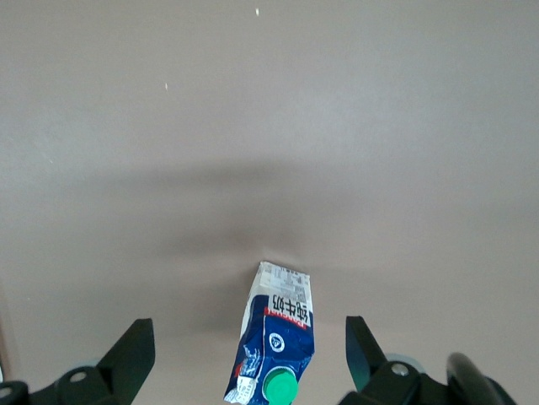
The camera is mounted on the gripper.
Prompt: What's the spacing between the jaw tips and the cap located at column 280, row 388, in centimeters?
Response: Approx. 17.5 centimeters.

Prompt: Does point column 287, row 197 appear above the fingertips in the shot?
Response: Yes.

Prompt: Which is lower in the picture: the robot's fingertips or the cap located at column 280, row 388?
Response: The cap located at column 280, row 388.

